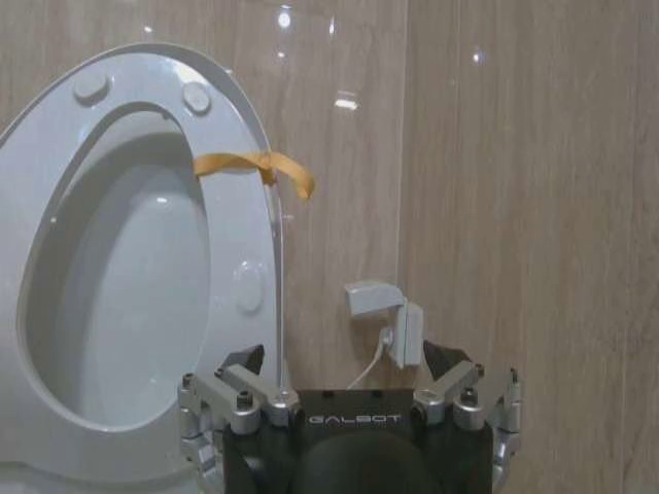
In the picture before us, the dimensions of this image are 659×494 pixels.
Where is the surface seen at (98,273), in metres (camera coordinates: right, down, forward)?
(-0.315, 0.024, 0.447)

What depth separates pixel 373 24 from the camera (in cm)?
81.6

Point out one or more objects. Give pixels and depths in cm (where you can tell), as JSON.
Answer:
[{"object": "wall socket box", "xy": [412, 336], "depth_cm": 68.2}, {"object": "lid", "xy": [247, 124]}]

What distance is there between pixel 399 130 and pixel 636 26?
0.511 meters

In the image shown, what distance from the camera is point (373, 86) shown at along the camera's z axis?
2.681ft

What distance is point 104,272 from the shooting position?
0.451 metres

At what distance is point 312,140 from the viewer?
789 mm

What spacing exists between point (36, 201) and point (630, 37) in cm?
65.4

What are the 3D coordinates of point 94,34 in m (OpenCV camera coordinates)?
(-0.461, -0.311, 0.645)

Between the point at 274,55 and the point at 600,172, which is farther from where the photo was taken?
the point at 274,55

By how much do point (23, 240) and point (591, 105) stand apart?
65.0cm

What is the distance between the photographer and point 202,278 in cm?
46.7

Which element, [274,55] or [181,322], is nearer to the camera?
[181,322]

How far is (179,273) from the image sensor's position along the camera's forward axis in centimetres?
46.6

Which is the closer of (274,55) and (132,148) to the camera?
(132,148)

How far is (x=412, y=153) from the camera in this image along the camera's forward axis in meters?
0.798

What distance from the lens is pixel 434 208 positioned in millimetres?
727

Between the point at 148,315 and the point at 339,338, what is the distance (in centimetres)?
44.9
